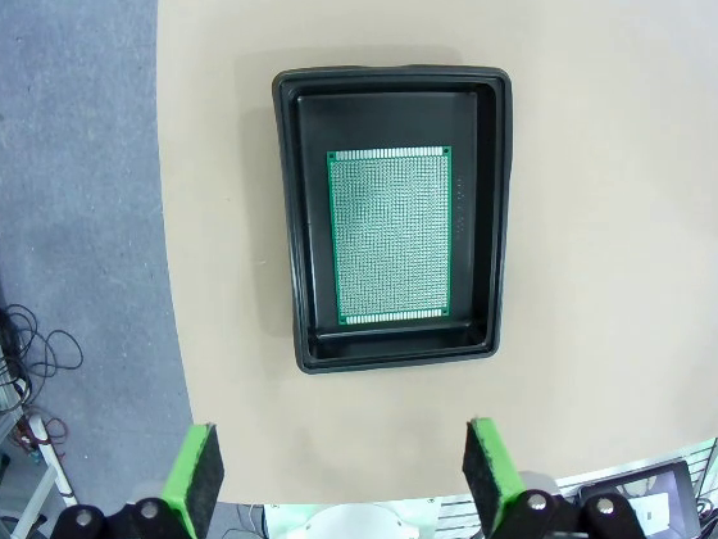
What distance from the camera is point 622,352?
0.359 metres

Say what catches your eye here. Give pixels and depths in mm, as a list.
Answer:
- green board [391, 236]: 303 mm

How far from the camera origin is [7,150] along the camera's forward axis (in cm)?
101.5

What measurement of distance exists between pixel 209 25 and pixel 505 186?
208 millimetres

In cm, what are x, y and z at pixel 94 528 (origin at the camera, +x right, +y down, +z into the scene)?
(-6.3, 6.1, 8.4)

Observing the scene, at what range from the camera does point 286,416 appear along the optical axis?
347 mm

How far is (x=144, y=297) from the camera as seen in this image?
3.956ft

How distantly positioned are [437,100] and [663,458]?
72.7 cm

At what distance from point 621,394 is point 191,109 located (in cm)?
42.9

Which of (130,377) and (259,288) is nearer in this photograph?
(259,288)

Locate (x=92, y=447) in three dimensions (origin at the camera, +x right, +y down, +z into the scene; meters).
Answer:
(-0.954, 0.632, 1.376)

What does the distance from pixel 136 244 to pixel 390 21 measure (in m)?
1.093

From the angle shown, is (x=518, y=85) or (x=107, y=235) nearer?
(x=518, y=85)

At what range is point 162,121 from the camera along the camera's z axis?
10.48 inches

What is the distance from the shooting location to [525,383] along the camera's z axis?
358 mm

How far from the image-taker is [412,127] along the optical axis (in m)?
0.280

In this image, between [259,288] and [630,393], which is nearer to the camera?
[259,288]

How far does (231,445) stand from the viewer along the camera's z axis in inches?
13.90
